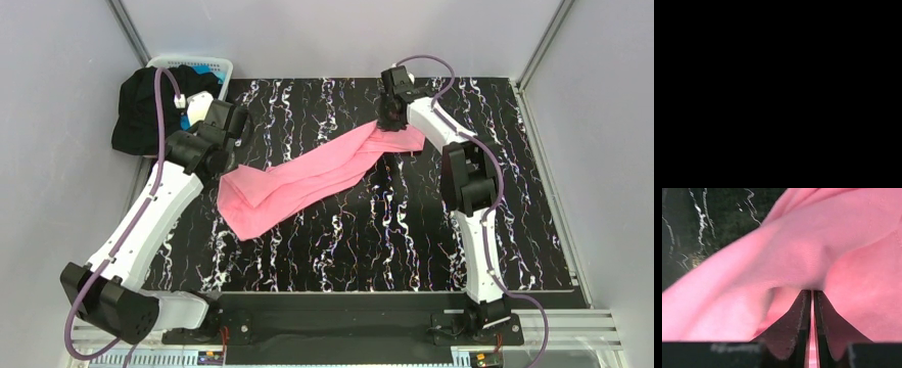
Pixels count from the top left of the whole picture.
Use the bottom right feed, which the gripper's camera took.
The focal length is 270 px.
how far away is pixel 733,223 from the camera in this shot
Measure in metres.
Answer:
roughly 0.188 metres
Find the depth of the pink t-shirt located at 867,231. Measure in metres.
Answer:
roughly 0.149 metres
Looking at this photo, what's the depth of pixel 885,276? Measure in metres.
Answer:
roughly 0.163 metres
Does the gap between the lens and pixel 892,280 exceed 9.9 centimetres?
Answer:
yep
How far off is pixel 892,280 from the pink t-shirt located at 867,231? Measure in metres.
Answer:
roughly 0.037 metres
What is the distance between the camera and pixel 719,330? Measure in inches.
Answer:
roughly 6.8 inches
